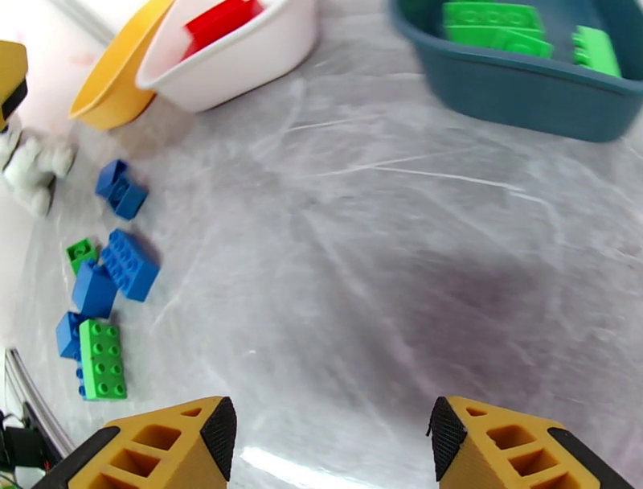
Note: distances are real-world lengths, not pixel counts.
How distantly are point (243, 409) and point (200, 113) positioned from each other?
0.805 ft

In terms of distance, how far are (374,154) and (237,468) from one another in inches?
8.03

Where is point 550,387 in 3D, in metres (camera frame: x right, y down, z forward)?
(0.101, 0.064, 0.118)

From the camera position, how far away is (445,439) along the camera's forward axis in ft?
0.26

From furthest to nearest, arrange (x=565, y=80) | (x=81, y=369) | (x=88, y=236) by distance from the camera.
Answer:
1. (x=88, y=236)
2. (x=81, y=369)
3. (x=565, y=80)

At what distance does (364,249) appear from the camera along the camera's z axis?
0.574 ft

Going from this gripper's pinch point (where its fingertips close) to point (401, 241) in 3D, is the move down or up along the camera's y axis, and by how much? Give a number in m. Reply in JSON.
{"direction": "up", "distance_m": 0.051}

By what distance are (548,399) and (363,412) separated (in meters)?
0.09

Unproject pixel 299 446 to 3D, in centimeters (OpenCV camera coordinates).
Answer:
(-1.6, 10.5, 15.5)

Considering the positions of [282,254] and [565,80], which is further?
[282,254]

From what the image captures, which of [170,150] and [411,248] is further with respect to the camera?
[170,150]

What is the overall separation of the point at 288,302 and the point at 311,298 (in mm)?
14

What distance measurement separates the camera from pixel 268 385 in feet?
0.56

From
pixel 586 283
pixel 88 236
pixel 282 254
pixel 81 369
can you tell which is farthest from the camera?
pixel 88 236

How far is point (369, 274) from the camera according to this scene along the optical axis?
0.17 m

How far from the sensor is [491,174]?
0.524 feet

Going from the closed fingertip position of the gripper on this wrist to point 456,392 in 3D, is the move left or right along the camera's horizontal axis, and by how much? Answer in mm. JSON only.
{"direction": "right", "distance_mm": 56}

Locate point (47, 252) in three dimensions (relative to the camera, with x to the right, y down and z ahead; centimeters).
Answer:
(-41.5, 1.0, 35.9)

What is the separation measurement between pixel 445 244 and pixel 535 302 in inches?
2.11

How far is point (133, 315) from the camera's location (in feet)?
0.76

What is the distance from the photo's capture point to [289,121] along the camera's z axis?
0.736ft

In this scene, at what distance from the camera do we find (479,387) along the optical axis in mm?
133

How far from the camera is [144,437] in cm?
6.1

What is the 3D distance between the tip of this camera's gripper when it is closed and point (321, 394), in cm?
7.5

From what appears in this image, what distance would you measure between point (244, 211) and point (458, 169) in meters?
0.13

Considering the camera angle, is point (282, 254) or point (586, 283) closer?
point (586, 283)

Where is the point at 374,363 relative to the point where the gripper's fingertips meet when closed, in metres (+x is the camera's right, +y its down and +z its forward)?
(0.019, 0.007, 0.065)
